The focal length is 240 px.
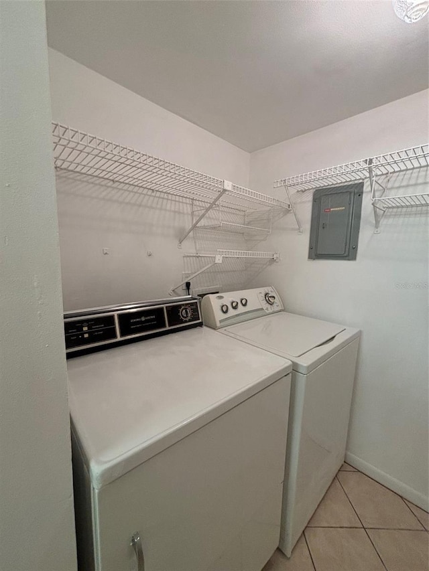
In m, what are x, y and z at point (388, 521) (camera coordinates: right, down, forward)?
(1.00, 1.36, 1.39)

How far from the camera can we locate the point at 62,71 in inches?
45.6

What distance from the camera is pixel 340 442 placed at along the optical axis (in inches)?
62.8

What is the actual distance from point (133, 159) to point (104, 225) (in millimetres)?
466

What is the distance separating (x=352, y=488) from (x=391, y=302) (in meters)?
1.24

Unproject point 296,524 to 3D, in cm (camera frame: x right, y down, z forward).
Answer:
(42, 122, 123)

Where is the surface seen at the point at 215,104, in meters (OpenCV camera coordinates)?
(0.01, -1.12, 1.49)

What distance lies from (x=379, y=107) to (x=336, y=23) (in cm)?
73

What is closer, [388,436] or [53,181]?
[53,181]

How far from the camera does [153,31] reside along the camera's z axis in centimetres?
103

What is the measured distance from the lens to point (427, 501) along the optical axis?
1.44 meters

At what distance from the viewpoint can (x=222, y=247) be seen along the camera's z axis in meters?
2.08

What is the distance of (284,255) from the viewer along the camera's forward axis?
2.00 metres

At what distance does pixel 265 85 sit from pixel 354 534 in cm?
251

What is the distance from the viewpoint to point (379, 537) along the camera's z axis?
131cm

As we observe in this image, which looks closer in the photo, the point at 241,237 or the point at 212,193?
the point at 212,193

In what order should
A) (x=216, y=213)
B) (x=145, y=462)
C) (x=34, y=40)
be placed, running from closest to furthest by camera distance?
(x=34, y=40), (x=145, y=462), (x=216, y=213)

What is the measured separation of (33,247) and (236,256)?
127cm

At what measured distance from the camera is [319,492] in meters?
1.42

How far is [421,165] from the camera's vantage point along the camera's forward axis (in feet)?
4.42

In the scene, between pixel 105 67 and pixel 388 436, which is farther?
pixel 388 436

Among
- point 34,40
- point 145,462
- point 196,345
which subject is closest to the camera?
point 34,40

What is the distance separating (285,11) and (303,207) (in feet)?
3.63
